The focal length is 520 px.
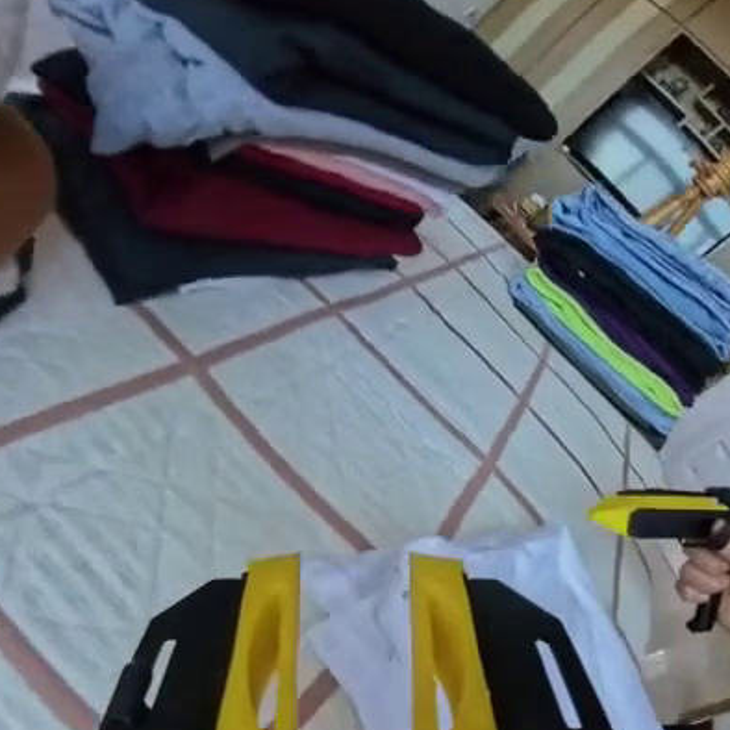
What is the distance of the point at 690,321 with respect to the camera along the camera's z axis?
0.980 metres

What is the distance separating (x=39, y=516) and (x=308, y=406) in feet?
0.802

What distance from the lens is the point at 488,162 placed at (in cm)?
56.6

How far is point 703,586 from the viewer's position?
0.365 metres

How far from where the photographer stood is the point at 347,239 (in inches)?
23.27

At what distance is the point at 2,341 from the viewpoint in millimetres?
316

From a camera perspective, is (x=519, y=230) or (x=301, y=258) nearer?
(x=301, y=258)

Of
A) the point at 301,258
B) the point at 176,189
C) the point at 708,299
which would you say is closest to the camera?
the point at 176,189

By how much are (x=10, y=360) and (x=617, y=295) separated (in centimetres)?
101.7

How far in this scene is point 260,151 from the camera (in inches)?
16.25

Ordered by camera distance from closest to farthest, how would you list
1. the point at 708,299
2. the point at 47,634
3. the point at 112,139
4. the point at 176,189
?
the point at 47,634 < the point at 112,139 < the point at 176,189 < the point at 708,299

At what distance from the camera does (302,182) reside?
48.1cm

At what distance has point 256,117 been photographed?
0.343 meters

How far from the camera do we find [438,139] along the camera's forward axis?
491mm

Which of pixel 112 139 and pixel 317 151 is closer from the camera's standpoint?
pixel 112 139

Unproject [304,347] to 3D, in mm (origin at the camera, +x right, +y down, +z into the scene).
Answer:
(-57, -18, 509)

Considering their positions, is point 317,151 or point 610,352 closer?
point 317,151

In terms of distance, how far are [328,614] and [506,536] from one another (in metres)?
0.249

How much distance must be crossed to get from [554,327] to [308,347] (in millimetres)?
738

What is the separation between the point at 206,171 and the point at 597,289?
0.842 metres

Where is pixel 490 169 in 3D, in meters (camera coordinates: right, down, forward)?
(0.137, -0.226, 0.585)

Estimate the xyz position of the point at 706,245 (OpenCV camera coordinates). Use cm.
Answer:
(281.3, -123.1, 400.0)

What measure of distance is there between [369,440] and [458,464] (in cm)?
11.7
